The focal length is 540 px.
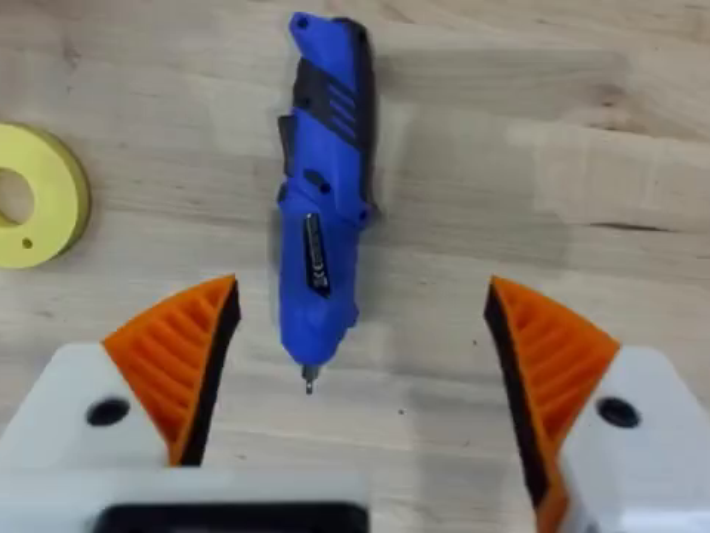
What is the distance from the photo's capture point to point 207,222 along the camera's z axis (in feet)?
1.15

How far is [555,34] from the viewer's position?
0.33m

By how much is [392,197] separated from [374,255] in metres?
0.04

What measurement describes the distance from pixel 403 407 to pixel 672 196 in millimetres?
228

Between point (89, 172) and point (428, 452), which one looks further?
point (428, 452)

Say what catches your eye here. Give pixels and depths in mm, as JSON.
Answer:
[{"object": "screwdriver", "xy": [318, 208], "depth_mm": 308}]

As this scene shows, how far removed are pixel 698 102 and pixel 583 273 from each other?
126 mm

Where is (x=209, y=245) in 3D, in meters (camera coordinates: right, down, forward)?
(-0.096, -0.014, 0.354)

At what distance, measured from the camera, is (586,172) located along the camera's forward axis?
13.64 inches

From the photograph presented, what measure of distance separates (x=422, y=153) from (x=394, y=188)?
0.03 m

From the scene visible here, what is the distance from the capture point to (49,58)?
32.2cm

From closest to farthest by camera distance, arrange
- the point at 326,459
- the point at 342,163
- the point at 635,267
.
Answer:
the point at 342,163 → the point at 635,267 → the point at 326,459

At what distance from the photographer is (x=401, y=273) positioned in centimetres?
36.1

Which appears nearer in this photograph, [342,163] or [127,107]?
[342,163]

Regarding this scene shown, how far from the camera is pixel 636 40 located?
32.7 centimetres

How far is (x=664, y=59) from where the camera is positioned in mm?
330

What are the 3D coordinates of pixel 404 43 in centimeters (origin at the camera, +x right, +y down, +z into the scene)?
(3.0, -13.5, 32.5)

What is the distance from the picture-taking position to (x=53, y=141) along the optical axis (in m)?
0.33
